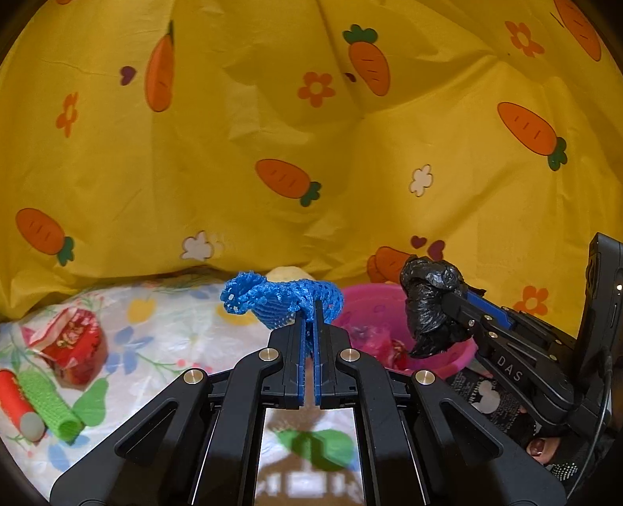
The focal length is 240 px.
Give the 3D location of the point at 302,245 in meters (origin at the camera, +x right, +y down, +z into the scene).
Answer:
(-0.023, -0.019, 0.630)

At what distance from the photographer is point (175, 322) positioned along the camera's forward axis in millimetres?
337

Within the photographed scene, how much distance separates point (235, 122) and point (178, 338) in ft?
1.371

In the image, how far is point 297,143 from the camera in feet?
1.619

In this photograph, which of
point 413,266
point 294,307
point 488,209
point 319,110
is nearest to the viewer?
point 294,307

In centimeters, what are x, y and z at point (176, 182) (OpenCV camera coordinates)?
(-21.2, -11.0, 32.4)

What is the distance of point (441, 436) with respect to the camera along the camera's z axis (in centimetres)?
4.2

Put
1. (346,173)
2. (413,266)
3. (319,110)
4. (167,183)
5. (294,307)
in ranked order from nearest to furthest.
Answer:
(294,307), (413,266), (167,183), (319,110), (346,173)

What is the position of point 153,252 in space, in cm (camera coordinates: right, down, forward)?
(-27.5, 0.1, 35.5)

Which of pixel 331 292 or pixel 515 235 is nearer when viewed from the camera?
pixel 331 292

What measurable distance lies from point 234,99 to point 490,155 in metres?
0.520

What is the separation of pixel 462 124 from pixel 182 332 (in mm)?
629

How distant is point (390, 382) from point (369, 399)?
0.011 metres

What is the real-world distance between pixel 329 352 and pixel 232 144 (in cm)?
47.6

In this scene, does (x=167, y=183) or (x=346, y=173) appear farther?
(x=346, y=173)

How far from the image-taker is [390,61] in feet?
1.123

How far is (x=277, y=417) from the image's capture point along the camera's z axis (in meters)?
0.232

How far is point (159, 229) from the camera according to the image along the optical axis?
0.337 m

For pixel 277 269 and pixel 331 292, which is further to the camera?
pixel 277 269

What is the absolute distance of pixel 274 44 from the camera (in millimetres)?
340

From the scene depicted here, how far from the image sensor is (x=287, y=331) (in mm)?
99

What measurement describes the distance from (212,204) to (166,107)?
20.2cm

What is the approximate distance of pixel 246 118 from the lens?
1.410 feet
